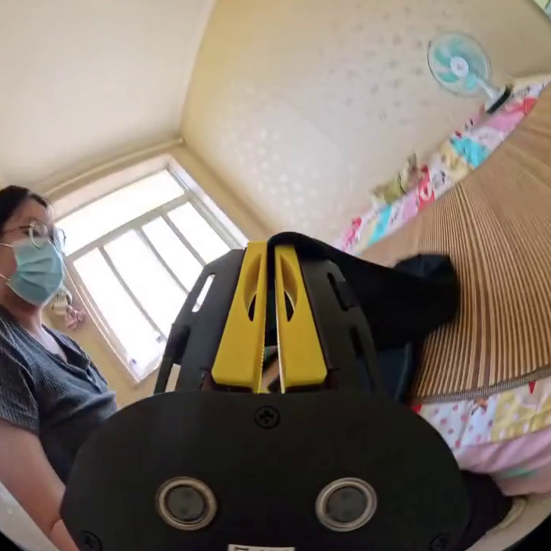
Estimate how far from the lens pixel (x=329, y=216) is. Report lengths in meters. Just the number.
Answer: 2.006
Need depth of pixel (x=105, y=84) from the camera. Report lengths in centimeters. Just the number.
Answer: 114.5
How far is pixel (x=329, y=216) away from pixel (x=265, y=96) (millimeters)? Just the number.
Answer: 1285
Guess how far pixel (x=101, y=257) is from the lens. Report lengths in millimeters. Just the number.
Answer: 1829
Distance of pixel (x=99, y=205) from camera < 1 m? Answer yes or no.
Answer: No
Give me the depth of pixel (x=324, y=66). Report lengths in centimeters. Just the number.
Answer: 111.1
